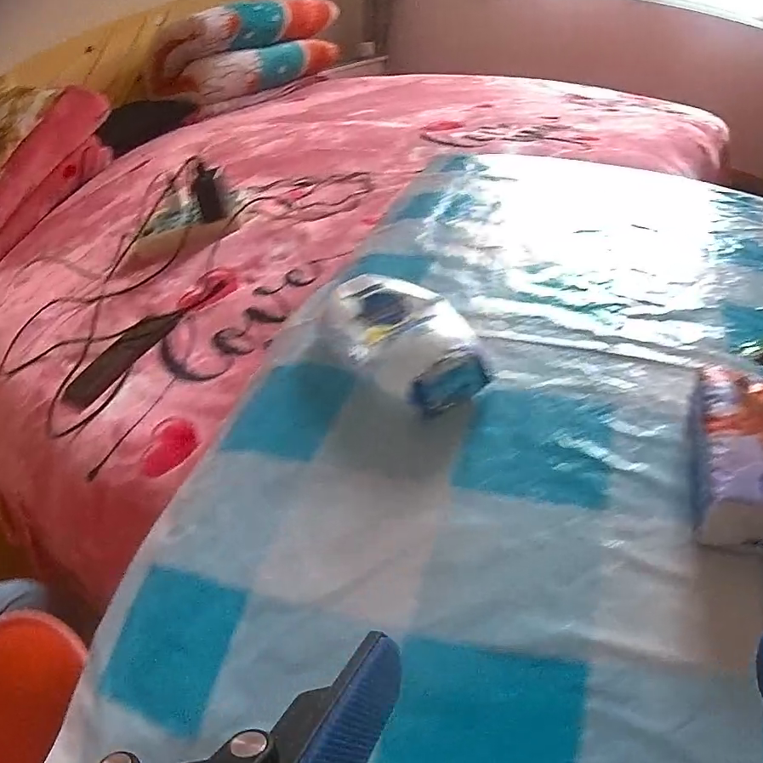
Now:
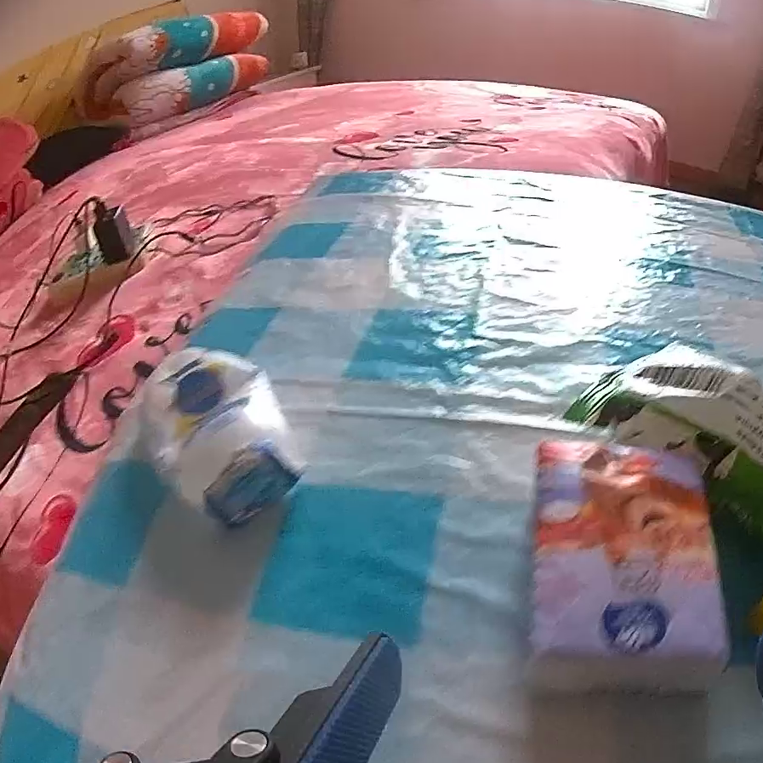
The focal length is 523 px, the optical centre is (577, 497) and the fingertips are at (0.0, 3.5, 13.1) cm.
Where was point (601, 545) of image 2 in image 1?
[755, 435]
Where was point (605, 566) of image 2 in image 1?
[759, 448]
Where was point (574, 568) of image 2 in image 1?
[737, 447]
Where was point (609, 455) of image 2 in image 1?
[751, 380]
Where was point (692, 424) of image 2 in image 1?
out of view
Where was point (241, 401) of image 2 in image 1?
[430, 318]
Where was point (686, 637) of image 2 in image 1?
out of view
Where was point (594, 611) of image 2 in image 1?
[756, 474]
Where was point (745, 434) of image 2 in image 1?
out of view
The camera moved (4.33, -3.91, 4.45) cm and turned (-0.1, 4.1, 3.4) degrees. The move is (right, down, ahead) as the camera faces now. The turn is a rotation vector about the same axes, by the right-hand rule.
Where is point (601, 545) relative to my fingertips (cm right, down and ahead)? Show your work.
In image 1: (755, 435)
Lens distortion: small
With the camera's turn undone = (755, 435) rotated by (0.1, -4.1, -3.4) degrees = (710, 426)
Disparity in y = 426 - 545 = -119 px
Pixels from centre = 426 - 497 = -71 px
Depth = (focal length · move down - pixels from centre · move ahead) / disparity = (523 · (-3.91) - (-71) · 4.45) / (-119) = (-2044.93 - (-315.95)) / (-119) = -1728.98 / (-119) = 14.5 cm
Right of the camera = (x - centre x) · depth / focal length = (601 - 577) · 14.5 / 523 = 0.7 cm
Down from the camera = (y - centre y) · depth / focal length = (545 - 497) · 14.5 / 523 = 1.3 cm
Offset = (right, down, depth) - fingertips = (0.7, 1.3, 14.5) - (0.0, 3.5, 13.1) = (0.7, -2.2, 1.4) cm
Between the fingers? no
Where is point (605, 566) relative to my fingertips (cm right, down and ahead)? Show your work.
In image 1: (759, 448)
Lens distortion: small
With the camera's turn undone = (759, 448) rotated by (0.1, -4.1, -3.4) degrees = (715, 439)
Disparity in y = 439 - 566 = -127 px
Pixels from centre = 439 - 497 = -58 px
Depth = (focal length · move down - pixels from centre · move ahead) / disparity = (523 · (-3.91) - (-58) · 4.45) / (-127) = (-2044.93 - (-258.1)) / (-127) = -1786.83 / (-127) = 14.1 cm
Right of the camera = (x - centre x) · depth / focal length = (605 - 577) · 14.1 / 523 = 0.8 cm
Down from the camera = (y - centre y) · depth / focal length = (566 - 497) · 14.1 / 523 = 1.9 cm
Offset = (right, down, depth) - fingertips = (0.8, 1.9, 14.1) - (0.0, 3.5, 13.1) = (0.8, -1.6, 1.0) cm
Between the fingers? maybe
